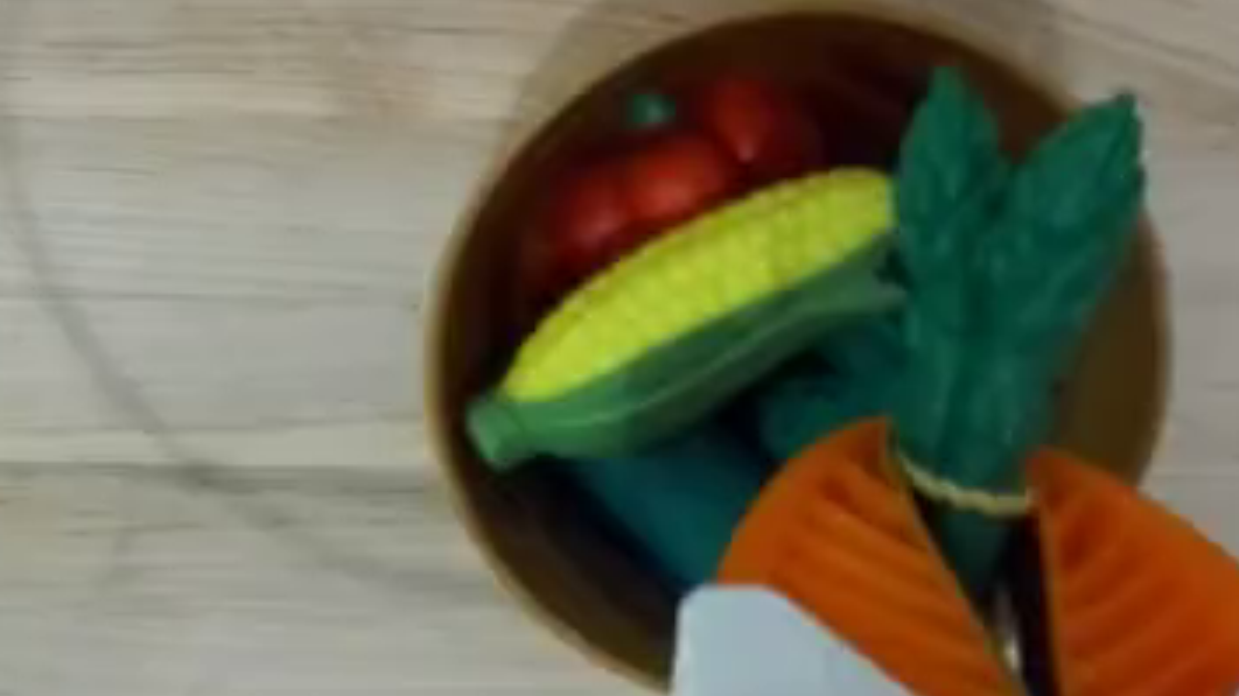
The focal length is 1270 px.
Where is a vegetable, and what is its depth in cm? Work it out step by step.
Pixel: (743, 285)
Edges: (645, 249), (730, 398)
Span in pixels = sqrt((730 - 645)**2 + (398 - 249)**2) = 172 px
Actual span ~ 3.2 cm
Distance from the camera = focal length * actual span / span in pixels = 1270 * 3.2 / 172 = 23.6 cm
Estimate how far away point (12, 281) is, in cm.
33.0
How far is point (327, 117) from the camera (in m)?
0.315
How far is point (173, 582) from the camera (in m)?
0.357
